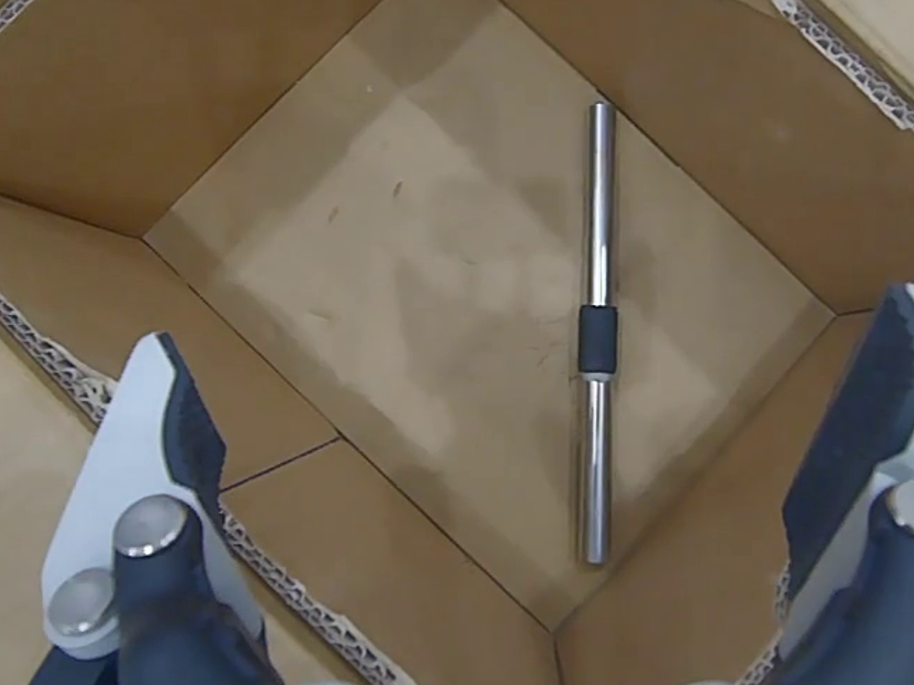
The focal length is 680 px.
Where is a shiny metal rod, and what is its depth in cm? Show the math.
Pixel: (599, 327)
Edge pixels: (596, 564), (599, 100)
Size in pixels = sqrt((599 - 596)^2 + (564 - 100)^2) = 464 px
True size: about 22.0 cm
Distance from the camera = focal length * true size / size in pixels = 680 * 22.0 / 464 = 32.2 cm
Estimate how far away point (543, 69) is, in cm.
35.1
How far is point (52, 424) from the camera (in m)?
0.179
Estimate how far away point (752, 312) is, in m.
0.343
